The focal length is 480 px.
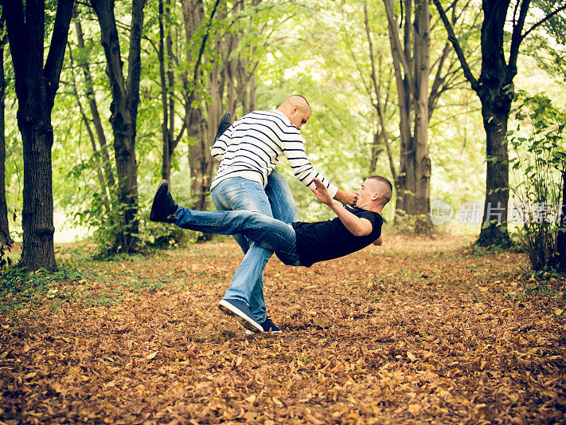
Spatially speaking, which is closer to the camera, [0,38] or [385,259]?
[0,38]

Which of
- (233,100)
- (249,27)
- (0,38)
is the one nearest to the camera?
(0,38)

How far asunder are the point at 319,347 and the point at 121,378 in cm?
157

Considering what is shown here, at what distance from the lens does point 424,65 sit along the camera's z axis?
13.8 meters

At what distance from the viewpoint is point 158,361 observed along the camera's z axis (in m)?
3.67

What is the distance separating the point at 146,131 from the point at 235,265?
7.31 metres

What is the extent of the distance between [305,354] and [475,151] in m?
22.8

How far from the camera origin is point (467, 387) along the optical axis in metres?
3.13

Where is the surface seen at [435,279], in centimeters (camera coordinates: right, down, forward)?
(225, 98, 711)

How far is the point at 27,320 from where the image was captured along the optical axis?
466 centimetres

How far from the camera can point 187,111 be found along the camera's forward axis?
1250 cm

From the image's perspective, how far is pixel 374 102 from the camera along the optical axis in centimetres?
2369

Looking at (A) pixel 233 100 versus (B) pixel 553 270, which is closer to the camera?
(B) pixel 553 270

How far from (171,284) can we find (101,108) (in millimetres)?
10802

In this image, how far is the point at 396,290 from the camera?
21.1 feet

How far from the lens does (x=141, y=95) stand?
12438mm

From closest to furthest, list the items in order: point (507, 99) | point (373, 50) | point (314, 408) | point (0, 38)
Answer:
point (314, 408)
point (0, 38)
point (507, 99)
point (373, 50)

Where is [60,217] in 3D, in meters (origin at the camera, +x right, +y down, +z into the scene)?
(-10.53, 0.22, 23.02)

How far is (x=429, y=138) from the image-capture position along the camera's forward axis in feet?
76.2

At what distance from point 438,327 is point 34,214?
5362mm

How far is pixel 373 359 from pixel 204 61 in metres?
11.3

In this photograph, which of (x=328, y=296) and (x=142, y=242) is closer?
(x=328, y=296)

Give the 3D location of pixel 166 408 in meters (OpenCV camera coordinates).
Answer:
(-0.67, 1.13, 2.80)
